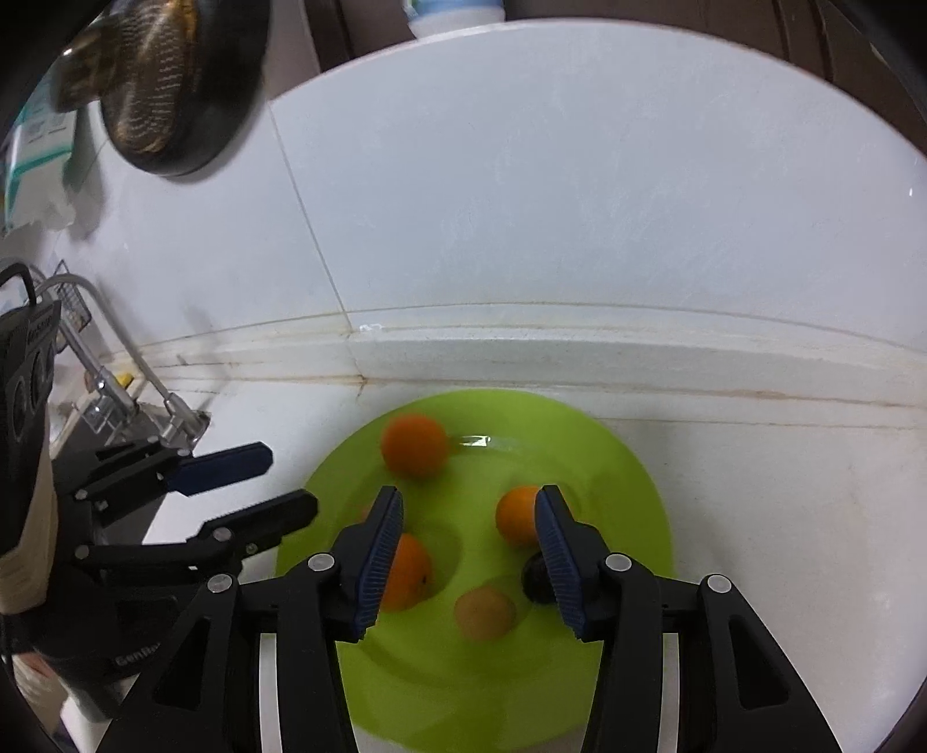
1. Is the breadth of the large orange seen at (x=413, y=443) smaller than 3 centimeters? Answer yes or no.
No
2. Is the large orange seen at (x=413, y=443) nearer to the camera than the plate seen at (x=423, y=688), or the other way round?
The plate
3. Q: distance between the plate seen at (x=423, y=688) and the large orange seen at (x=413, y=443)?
About 0.137 meters
